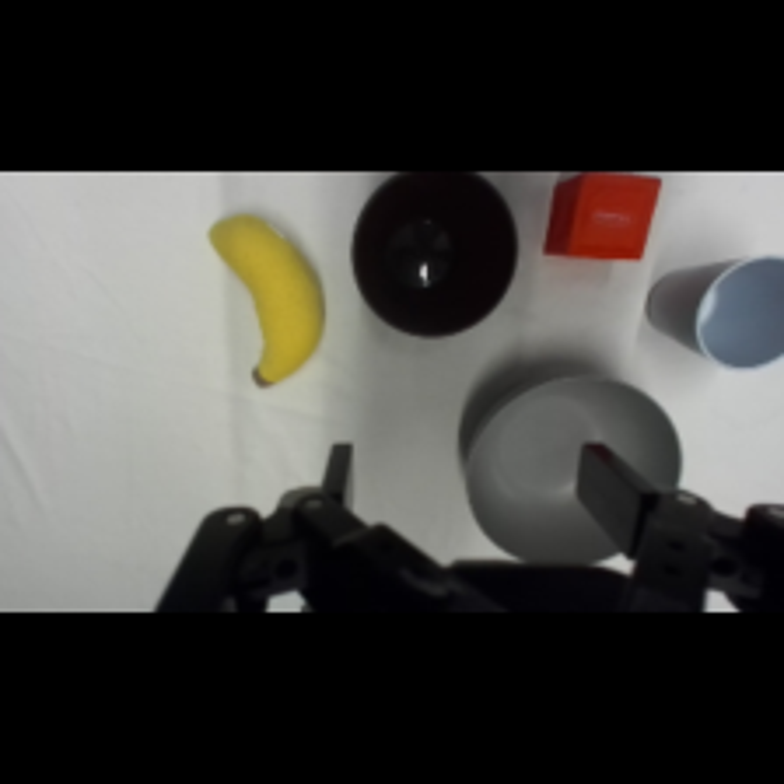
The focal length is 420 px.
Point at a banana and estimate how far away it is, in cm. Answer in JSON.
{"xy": [278, 295], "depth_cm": 33.1}
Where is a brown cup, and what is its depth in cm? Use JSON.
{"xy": [435, 253], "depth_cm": 36.0}
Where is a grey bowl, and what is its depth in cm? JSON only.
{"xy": [565, 467], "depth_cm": 41.8}
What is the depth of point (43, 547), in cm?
46.0
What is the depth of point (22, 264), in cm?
37.3
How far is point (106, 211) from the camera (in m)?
0.359
